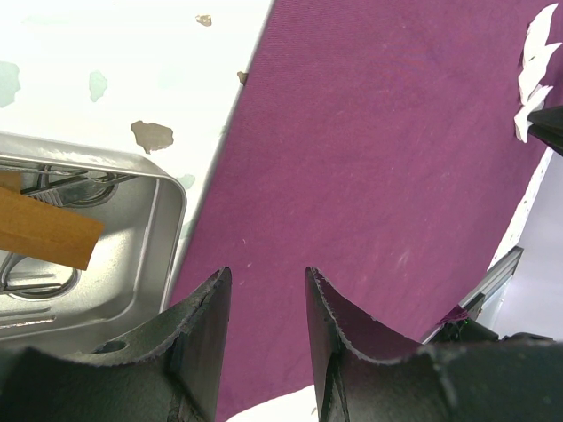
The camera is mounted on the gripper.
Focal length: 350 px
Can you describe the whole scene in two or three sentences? A dark gripper with two pointed fingers reaches in from the bottom edge, over a purplish-red surface. On the left, a shiny metal tray holding metal tools and a brown piece sits on a white, stained surface. On the right are some white pieces and part of another dark device.
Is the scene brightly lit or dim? Brightly lit
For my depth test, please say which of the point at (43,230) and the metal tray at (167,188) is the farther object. The metal tray
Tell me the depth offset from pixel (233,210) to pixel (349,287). Around 12.0 centimeters
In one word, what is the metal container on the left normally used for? Holding
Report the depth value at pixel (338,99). Around 21.8 centimeters
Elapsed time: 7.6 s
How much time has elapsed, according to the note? 7.6 seconds
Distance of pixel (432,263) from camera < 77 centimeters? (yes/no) Yes
